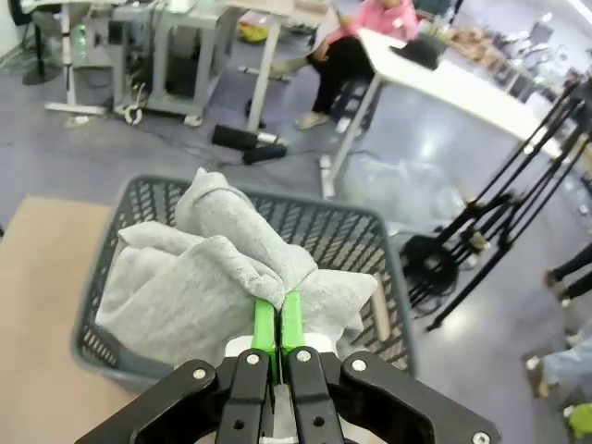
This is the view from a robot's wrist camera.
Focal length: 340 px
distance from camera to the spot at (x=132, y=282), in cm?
14.7 centimeters.
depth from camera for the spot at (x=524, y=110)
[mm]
1586 millimeters.
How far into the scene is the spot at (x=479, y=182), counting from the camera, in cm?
252.4 centimeters.
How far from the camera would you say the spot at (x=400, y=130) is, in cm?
268.6 centimeters.
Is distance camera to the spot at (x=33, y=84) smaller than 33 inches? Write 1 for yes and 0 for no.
0
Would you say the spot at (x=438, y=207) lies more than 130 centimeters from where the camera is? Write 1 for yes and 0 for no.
1
